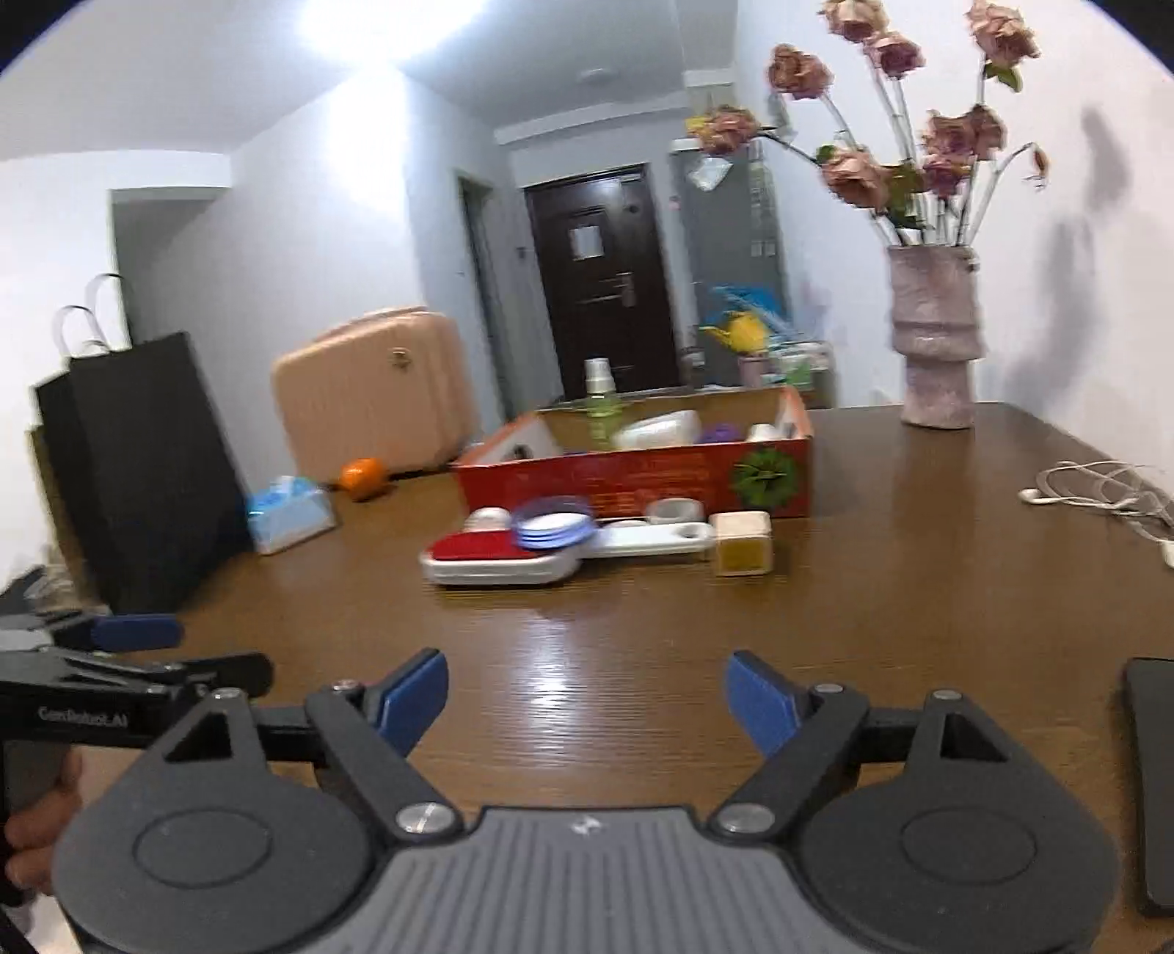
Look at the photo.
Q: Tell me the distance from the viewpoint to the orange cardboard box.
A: Along the camera's viewing axis, the orange cardboard box is 46.9 centimeters out.
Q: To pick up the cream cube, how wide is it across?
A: A grasp on the cream cube requires a jaw opening of about 4.2 centimeters.
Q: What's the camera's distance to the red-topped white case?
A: The camera sees the red-topped white case at a depth of 42.0 centimeters.
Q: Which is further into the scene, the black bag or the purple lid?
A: Comparing the purple lid and the black bag, the more distant object is the black bag.
